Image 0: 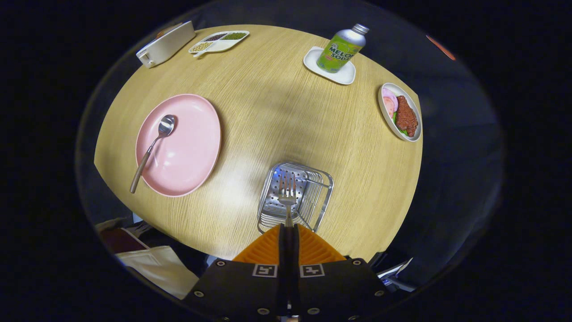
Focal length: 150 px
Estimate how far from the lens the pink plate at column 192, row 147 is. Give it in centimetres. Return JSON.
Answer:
{"value_cm": 22.6}
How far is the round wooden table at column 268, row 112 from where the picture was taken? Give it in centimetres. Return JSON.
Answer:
{"value_cm": 25.7}
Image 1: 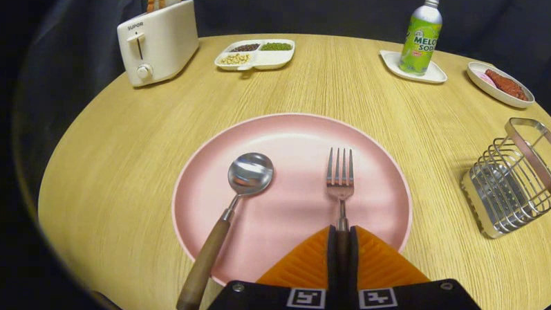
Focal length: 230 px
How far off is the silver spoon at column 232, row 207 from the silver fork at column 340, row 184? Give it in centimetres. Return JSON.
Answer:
{"value_cm": 9.7}
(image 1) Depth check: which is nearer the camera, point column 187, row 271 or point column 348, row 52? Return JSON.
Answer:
{"value": "point column 187, row 271"}
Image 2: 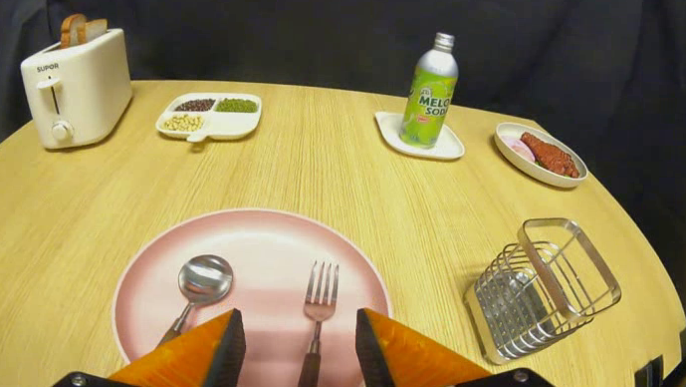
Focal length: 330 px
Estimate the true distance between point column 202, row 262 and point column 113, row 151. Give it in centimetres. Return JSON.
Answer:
{"value_cm": 26.4}
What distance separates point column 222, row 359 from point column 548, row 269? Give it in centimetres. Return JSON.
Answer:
{"value_cm": 19.6}
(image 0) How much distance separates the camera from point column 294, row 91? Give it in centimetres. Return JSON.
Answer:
{"value_cm": 26.4}
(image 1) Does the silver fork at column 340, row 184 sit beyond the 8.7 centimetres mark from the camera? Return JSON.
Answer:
{"value": true}
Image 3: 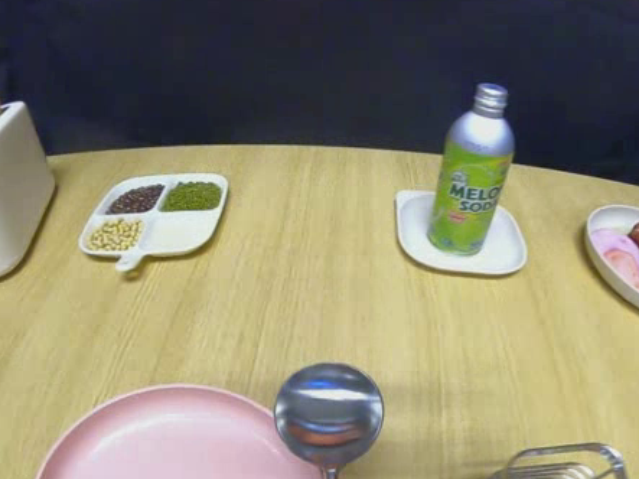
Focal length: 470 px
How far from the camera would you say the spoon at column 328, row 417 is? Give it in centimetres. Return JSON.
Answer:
{"value_cm": 13.5}
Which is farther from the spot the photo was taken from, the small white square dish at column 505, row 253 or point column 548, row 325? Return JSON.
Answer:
{"value": "small white square dish at column 505, row 253"}
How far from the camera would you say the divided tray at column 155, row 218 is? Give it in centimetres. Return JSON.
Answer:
{"value_cm": 49.5}
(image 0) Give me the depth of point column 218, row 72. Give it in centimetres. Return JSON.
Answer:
{"value_cm": 23.1}
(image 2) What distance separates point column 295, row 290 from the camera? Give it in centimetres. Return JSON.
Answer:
{"value_cm": 24.6}
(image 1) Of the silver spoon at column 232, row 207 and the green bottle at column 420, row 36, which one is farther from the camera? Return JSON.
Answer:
{"value": "green bottle"}
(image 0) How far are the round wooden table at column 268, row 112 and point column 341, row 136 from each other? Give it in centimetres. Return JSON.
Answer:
{"value_cm": 15.8}
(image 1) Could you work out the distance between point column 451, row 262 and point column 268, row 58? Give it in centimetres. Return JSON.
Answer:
{"value_cm": 44.3}
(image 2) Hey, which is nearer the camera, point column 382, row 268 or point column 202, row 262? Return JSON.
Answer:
{"value": "point column 202, row 262"}
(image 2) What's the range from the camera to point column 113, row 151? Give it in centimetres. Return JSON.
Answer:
{"value_cm": 35.8}
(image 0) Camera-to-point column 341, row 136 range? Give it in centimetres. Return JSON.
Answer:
{"value_cm": 28.4}
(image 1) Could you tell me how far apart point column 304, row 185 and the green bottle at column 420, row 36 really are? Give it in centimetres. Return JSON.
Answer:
{"value_cm": 36.1}
